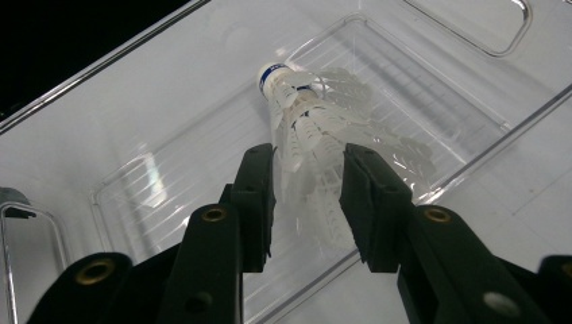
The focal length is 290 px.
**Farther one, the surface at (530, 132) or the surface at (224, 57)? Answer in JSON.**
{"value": "surface at (224, 57)"}

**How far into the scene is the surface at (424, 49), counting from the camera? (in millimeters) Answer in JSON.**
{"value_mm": 212}

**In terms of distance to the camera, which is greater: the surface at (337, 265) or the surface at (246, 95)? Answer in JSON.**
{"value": "surface at (246, 95)"}

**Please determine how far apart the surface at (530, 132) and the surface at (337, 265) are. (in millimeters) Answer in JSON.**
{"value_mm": 137}

